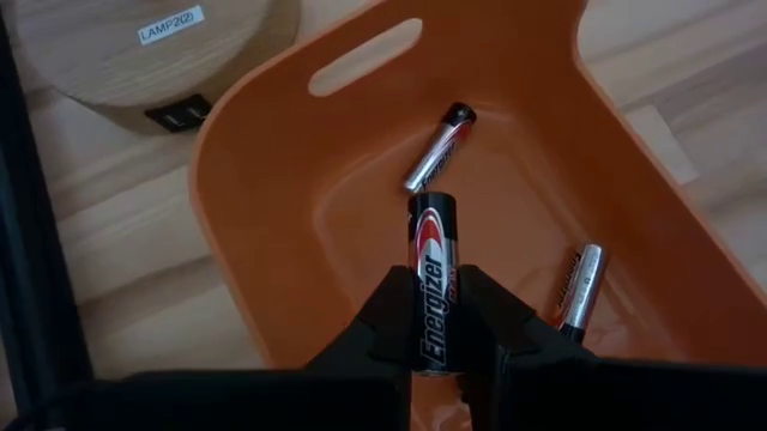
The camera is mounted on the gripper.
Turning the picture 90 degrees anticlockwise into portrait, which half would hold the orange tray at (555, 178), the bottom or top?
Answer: top
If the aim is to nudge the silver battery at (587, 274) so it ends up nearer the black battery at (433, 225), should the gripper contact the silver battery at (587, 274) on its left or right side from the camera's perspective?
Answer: right
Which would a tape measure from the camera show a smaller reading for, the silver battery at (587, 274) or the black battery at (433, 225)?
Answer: the black battery
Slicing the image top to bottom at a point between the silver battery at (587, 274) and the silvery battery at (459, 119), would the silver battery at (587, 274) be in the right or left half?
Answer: right
